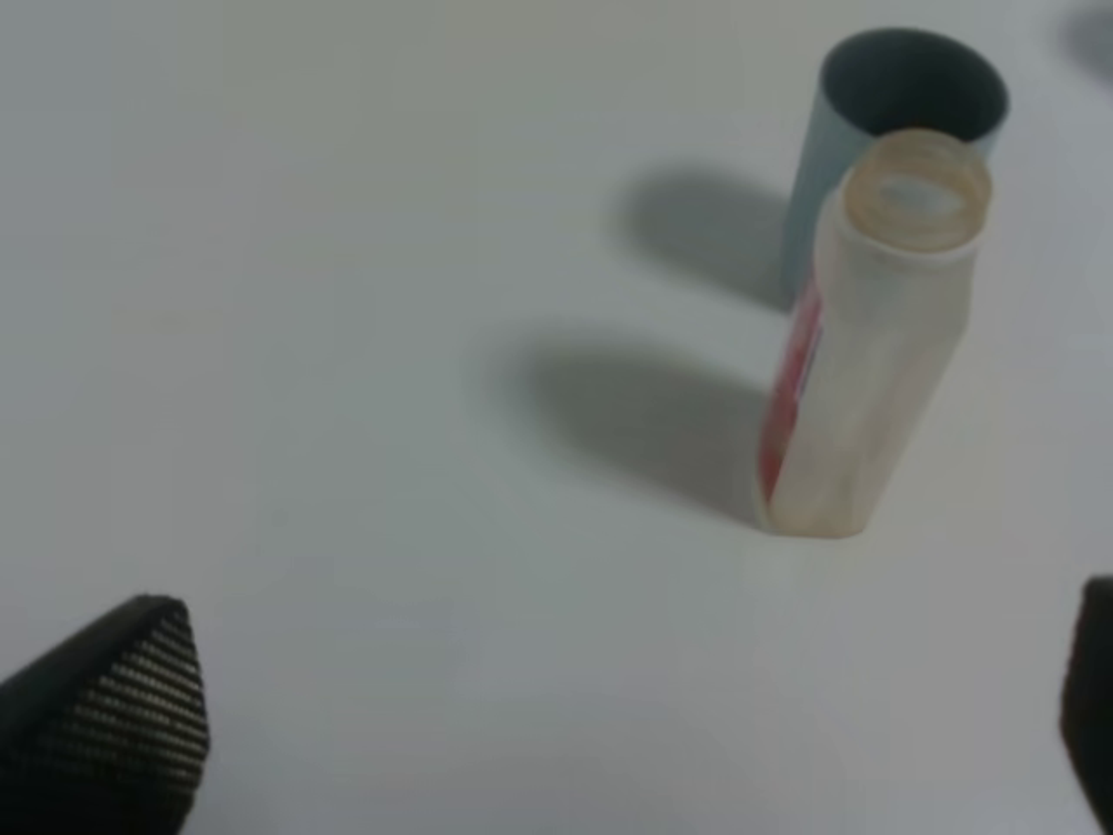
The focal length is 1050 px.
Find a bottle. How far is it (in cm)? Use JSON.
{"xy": [882, 308], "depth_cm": 30.9}
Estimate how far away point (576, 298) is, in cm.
45.7
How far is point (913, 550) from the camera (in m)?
0.39
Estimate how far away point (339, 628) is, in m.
0.36
